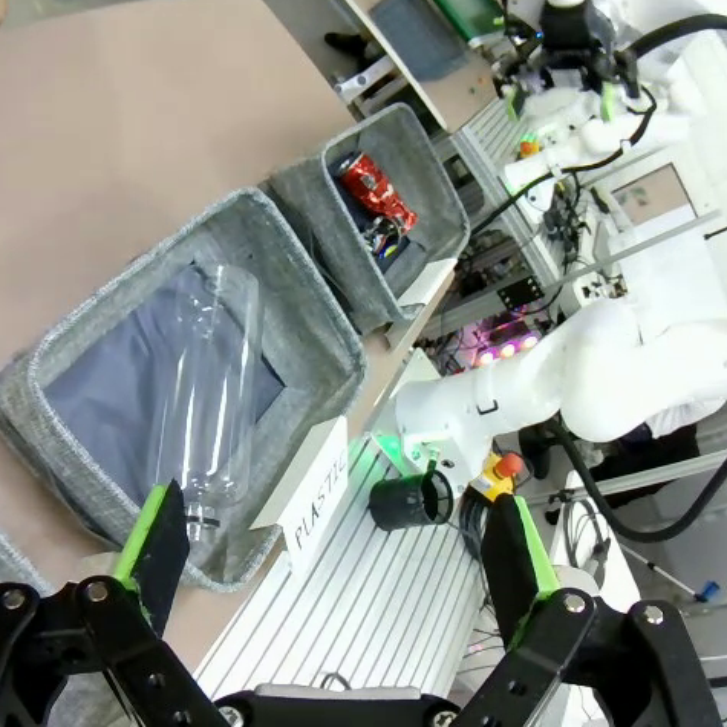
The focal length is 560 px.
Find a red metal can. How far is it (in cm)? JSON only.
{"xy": [358, 175], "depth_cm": 72.2}
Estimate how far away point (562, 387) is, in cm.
69.7
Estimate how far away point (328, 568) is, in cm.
73.2
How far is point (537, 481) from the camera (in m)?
2.72
